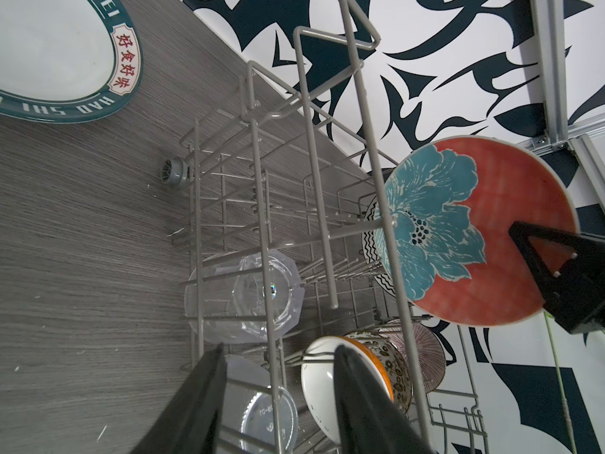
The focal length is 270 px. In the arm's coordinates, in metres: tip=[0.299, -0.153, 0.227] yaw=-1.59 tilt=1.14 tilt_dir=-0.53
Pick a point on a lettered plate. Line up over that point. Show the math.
Lettered plate: at (32, 51)
Where the gripper would land: (275, 366)
Offset right in the image ≈ -0.115 m
Offset up in the image ≈ 0.239 m
Image right, in the arm's axes = (cos(yaw), sin(yaw)) = (cos(-1.59), sin(-1.59)) = (-0.019, -1.000)
Image up, in the arm's axes = (-sin(yaw), cos(yaw)) = (1.000, -0.019)
Move = offset right * image right + offset up * image up = -0.115 * (-0.019, -1.000) + 0.239 * (1.000, -0.019) = (0.241, 0.110) m
Target = tip + move = (0.299, -0.153) + (0.241, 0.110) = (0.540, -0.043) m
Length of the move = sqrt(0.241^2 + 0.110^2) = 0.265 m
Lined up before moving (within 0.02 m)? 0.265 >= 0.02, so no
